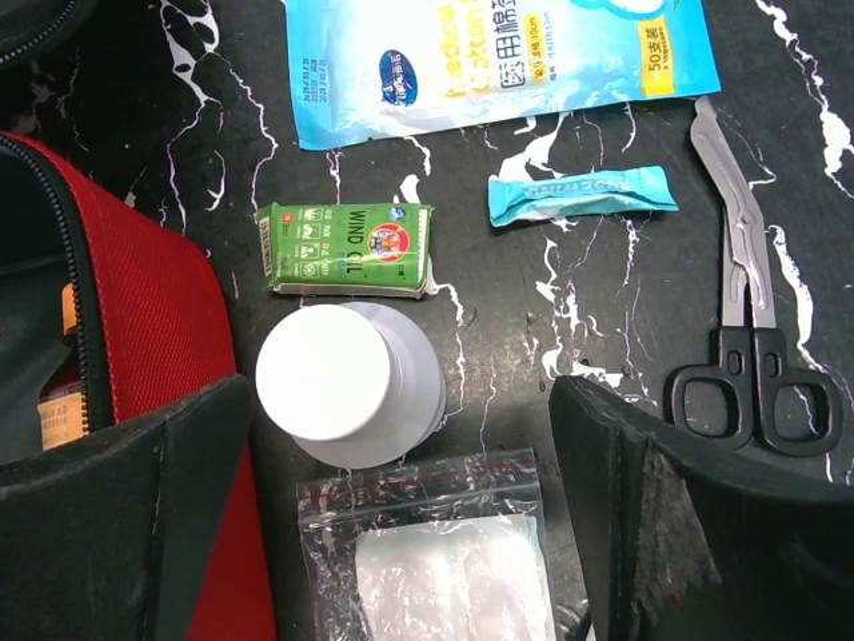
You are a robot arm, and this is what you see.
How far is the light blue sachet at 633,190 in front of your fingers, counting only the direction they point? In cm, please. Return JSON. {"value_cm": 9.3}
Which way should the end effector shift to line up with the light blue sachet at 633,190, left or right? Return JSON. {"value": "right"}
